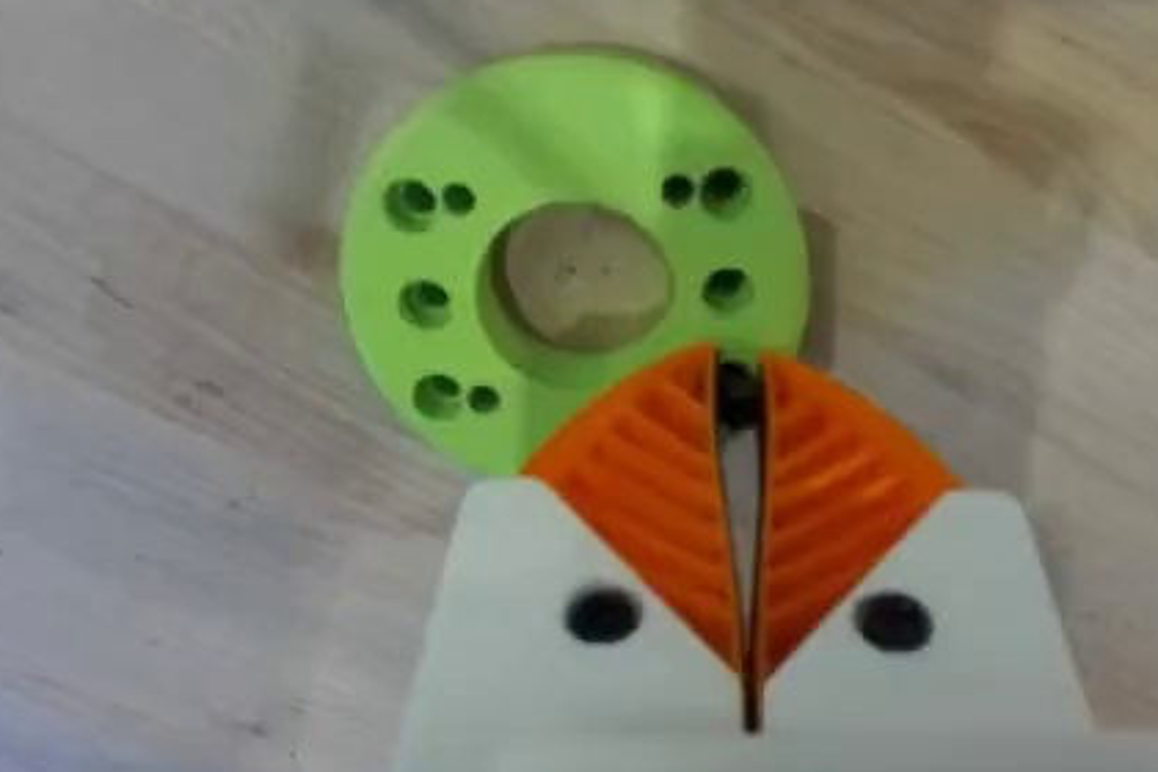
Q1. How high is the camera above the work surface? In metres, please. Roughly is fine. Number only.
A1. 0.20

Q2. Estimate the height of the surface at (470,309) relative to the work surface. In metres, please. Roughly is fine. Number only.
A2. 0.02

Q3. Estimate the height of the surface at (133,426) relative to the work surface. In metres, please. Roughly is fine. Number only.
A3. 0.00

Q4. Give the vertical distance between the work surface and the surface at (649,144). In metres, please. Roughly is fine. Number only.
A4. 0.02

